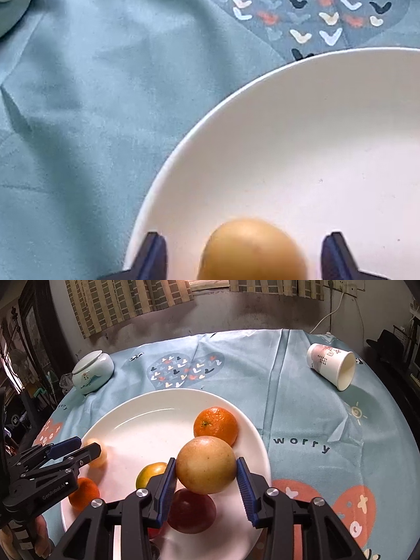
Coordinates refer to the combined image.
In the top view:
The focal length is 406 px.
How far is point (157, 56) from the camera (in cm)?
24.6
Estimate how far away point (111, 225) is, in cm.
16.7
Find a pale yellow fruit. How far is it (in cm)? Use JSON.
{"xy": [252, 275], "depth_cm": 11.4}
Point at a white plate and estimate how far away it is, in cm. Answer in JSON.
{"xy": [308, 75], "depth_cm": 19.8}
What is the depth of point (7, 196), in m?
0.179
